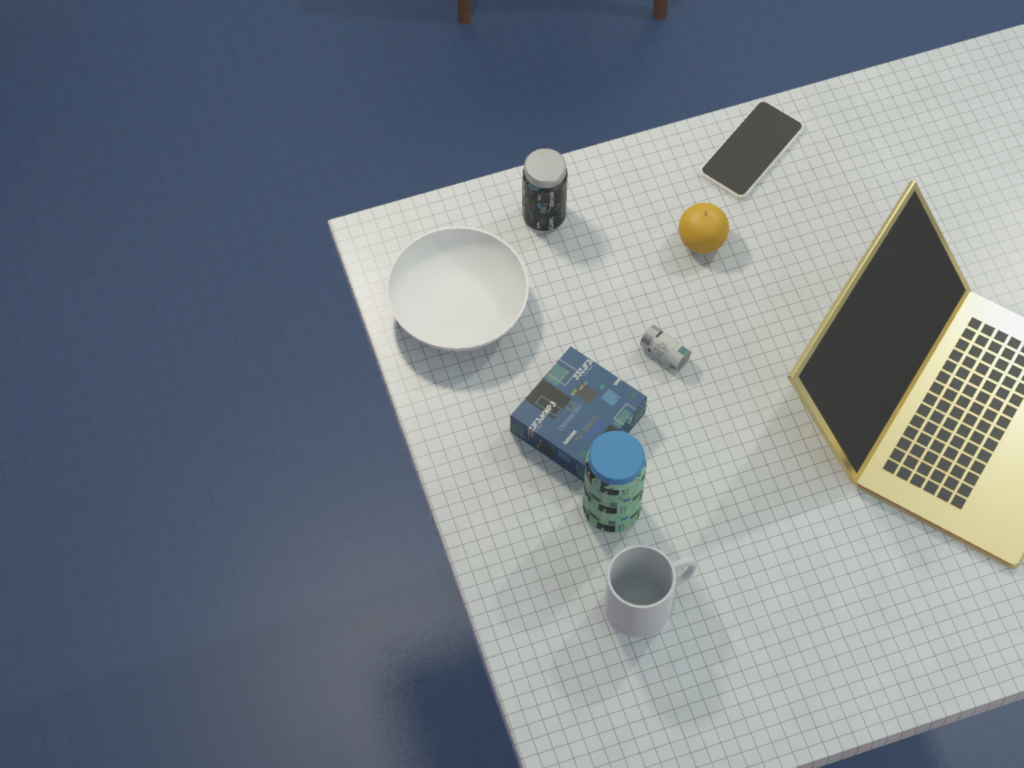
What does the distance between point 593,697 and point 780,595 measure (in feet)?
0.884

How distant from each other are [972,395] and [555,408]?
54.3 centimetres

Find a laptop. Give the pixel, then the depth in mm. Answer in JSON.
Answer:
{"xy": [923, 387], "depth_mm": 2792}

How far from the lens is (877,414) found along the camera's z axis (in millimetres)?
2740

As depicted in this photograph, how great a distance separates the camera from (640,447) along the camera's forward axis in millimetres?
2595

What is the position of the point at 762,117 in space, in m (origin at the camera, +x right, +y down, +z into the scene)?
(0.350, -0.372, 3.003)

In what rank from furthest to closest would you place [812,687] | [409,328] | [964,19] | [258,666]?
[964,19], [258,666], [409,328], [812,687]

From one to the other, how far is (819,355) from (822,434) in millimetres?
104

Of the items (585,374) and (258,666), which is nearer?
(585,374)

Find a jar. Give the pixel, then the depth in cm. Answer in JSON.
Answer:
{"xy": [614, 482], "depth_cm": 257.9}

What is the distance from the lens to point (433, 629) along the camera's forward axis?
3574 mm

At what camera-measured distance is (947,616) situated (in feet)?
8.698

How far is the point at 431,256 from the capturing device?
2.878m

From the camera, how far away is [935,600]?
2.661 metres

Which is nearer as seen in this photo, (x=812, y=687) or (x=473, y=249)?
(x=812, y=687)

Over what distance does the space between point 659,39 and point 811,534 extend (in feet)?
5.557

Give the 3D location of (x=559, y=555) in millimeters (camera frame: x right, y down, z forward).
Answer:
(59, 214, 2690)

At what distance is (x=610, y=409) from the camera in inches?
107.80

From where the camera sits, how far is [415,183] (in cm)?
400.2
